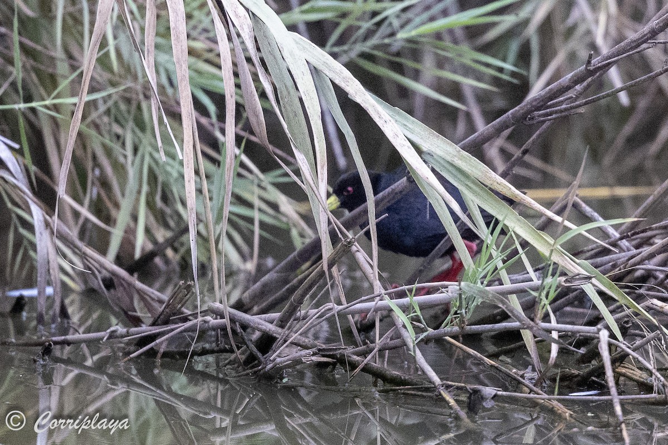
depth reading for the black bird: 71.7 cm
